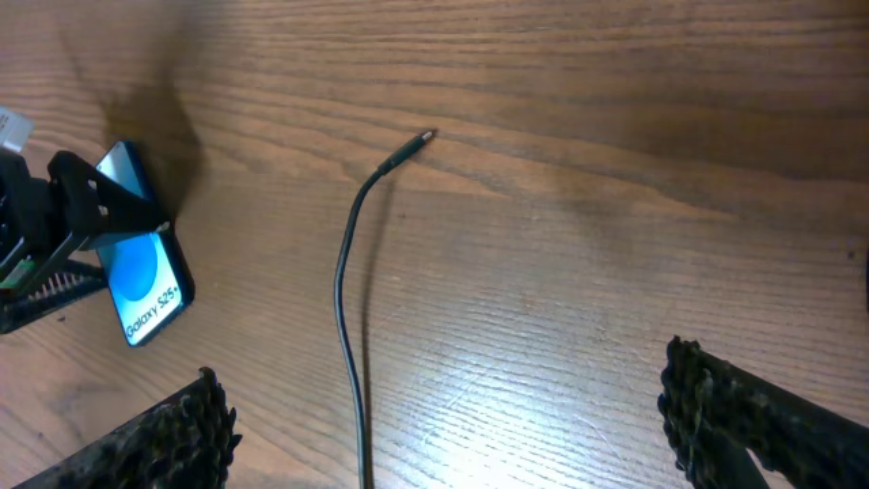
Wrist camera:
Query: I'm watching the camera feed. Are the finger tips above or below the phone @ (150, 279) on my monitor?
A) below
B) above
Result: A)
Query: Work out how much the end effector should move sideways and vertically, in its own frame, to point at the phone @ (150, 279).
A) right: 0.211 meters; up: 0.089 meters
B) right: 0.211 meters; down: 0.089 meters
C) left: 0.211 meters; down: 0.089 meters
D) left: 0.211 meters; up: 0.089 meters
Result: C)
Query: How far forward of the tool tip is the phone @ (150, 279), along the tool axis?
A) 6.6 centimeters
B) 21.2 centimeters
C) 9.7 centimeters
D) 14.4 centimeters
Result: B)
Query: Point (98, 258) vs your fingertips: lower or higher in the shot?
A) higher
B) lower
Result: A)
